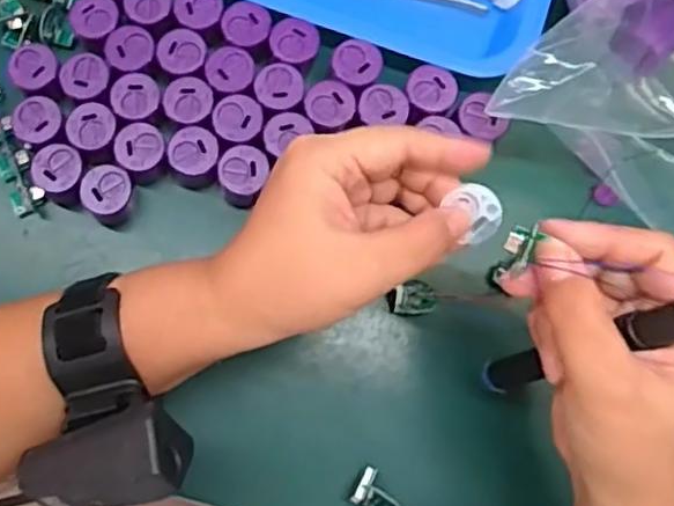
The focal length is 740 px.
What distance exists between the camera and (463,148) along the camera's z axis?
32.4cm

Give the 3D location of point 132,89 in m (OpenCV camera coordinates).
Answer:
(-0.117, -0.093, 0.400)

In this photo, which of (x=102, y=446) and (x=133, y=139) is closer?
(x=102, y=446)

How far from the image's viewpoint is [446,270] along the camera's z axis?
428 mm

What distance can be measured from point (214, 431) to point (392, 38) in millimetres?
241

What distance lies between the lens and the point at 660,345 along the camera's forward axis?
302 millimetres

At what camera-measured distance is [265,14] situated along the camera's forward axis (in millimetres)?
417

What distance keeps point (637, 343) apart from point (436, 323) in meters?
0.136

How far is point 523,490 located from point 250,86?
0.254 m

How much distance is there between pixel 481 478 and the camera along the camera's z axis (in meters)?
0.414

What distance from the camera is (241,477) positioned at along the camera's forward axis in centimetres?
39.6

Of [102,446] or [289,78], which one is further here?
[289,78]

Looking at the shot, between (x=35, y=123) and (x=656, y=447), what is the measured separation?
0.329 meters

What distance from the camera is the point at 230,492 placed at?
1.291 feet

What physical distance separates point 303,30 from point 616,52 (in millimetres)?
190

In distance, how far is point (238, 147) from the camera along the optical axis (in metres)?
0.402

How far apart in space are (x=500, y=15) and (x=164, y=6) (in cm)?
20.4

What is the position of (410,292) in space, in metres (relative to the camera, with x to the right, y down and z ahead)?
(0.038, 0.020, 0.424)

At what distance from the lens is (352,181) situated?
0.306m

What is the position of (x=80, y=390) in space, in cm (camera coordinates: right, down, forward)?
(-11.2, 5.9, 31.7)
